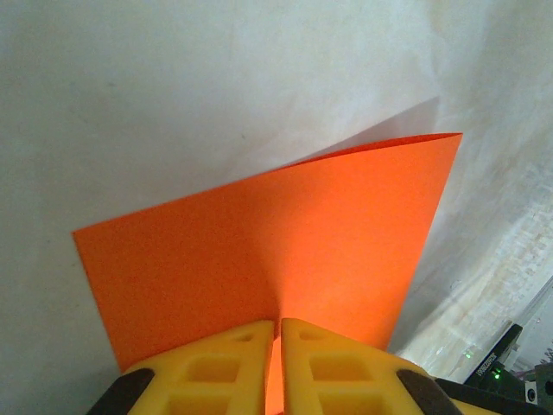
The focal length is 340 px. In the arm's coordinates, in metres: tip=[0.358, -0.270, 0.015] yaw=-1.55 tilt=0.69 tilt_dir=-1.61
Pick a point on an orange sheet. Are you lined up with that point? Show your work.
Orange sheet: pixel (315, 241)
Where the gripper would land if lowered vertically: (272, 333)
Offset right in the image ≈ 0.014 m
Offset up in the image ≈ 0.026 m
Image right, in the arm's axes = (cos(yaw), sin(yaw)) = (cos(-1.55), sin(-1.55)) = (0.021, -1.000)
Image up, in the arm's axes = (-sin(yaw), cos(yaw)) = (1.000, 0.021)
Move = offset right · image right + offset up · image up = 0.014 · (0.021, -1.000) + 0.026 · (1.000, 0.021) = (0.026, -0.013) m
New position = tip + move = (0.358, -0.270) + (0.026, -0.013) = (0.384, -0.283) m
Length of the move = √(0.026² + (-0.013)²) = 0.029 m
Lined up (within 0.02 m)? 0.029 ≥ 0.02, so no
